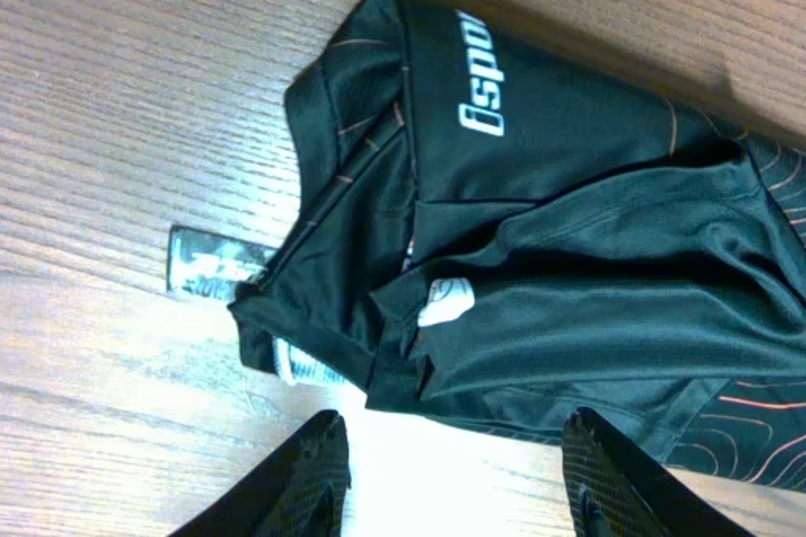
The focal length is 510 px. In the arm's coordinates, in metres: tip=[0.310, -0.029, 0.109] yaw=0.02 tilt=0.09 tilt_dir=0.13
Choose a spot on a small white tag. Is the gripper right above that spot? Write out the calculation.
Small white tag: pixel (450, 292)
Going straight down, the gripper lands at: (431, 234)
Gap right in the picture ≈ 0.007 m
Gap up in the picture ≈ -0.021 m
Picture right, in the arm's axes = (cos(yaw), sin(yaw)) = (cos(0.02), sin(0.02)) = (1.000, 0.020)
Picture up, in the arm's axes = (-sin(yaw), cos(yaw)) = (-0.020, 1.000)
Move = gap right × picture right + gap up × picture up = 0.007 × (1.000, 0.020) + (-0.021) × (-0.020, 1.000) = (0.007, -0.021) m
New position = tip + move = (0.310, -0.029) + (0.007, -0.021) = (0.317, -0.050) m
Distance to move = √(0.007² + (-0.021)²) = 0.022 m
Lined up (within 0.02 m)? 0.022 ≥ 0.02, so no
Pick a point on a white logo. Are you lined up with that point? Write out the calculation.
White logo: pixel (481, 120)
Going straight down, the gripper lands at: (431, 234)
Gap right in the picture ≈ 0.017 m
Gap up in the picture ≈ 0.041 m
Picture right, in the arm's axes = (cos(yaw), sin(yaw)) = (cos(0.02), sin(0.02)) = (1.000, 0.020)
Picture up, in the arm's axes = (-sin(yaw), cos(yaw)) = (-0.020, 1.000)
Move = gap right × picture right + gap up × picture up = 0.017 × (1.000, 0.020) + 0.041 × (-0.020, 1.000) = (0.016, 0.041) m
New position = tip + move = (0.310, -0.029) + (0.016, 0.041) = (0.326, 0.012) m
Distance to move = √(0.016² + 0.041²) = 0.044 m
Lined up (within 0.02 m)? 0.044 ≥ 0.02, so no
